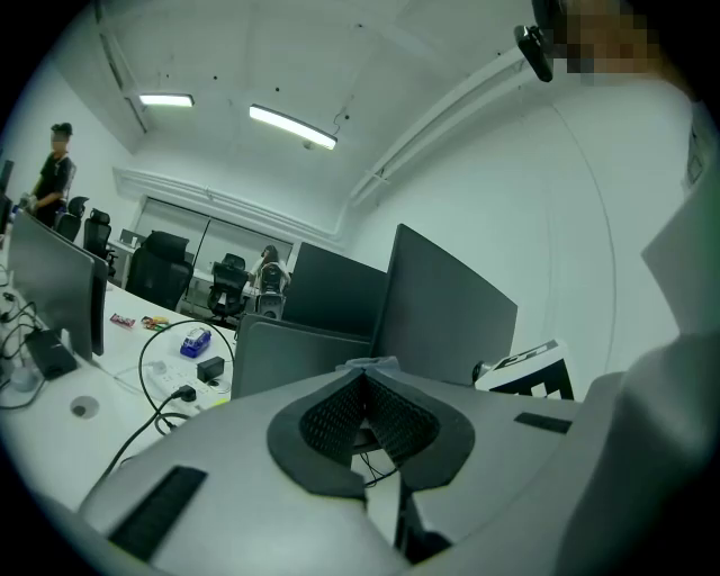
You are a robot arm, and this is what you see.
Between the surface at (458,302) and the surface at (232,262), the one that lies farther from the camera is the surface at (232,262).
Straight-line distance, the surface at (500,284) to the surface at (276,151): 370.5 cm.
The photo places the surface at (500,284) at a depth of 81.4 cm.
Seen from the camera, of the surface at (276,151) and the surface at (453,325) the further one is the surface at (276,151).
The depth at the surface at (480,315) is 34.8 cm.
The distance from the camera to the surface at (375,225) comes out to 273.0 cm.
